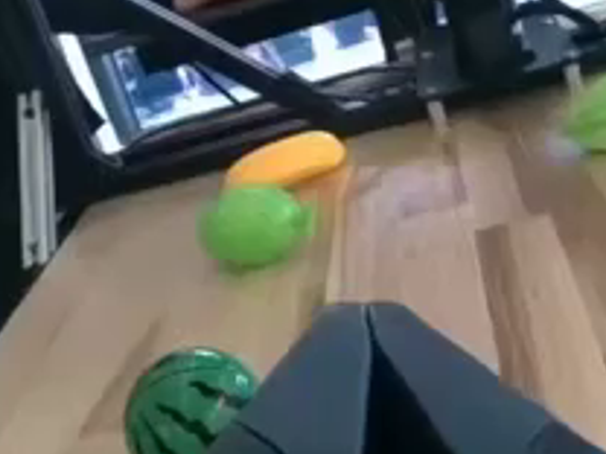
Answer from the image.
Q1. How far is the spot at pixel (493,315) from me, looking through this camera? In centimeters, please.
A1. 45.6 cm

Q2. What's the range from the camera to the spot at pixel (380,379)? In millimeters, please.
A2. 88 mm

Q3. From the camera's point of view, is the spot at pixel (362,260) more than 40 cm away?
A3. yes

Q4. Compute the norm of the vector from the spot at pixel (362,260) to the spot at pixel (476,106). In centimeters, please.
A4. 22.4 cm

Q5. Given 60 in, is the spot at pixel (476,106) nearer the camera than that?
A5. yes

